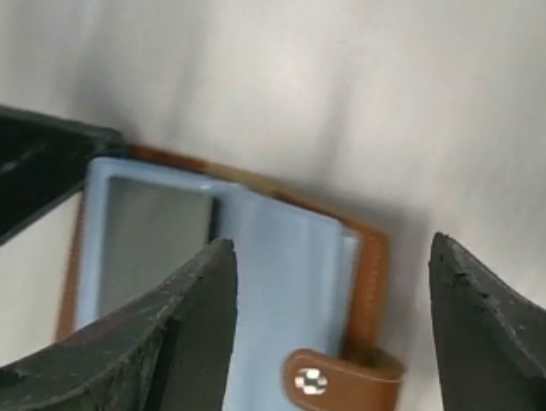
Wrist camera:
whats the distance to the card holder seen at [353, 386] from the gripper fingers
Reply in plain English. From the end effector fingertips to the card holder seen at [353, 386] it is 0.094 metres.
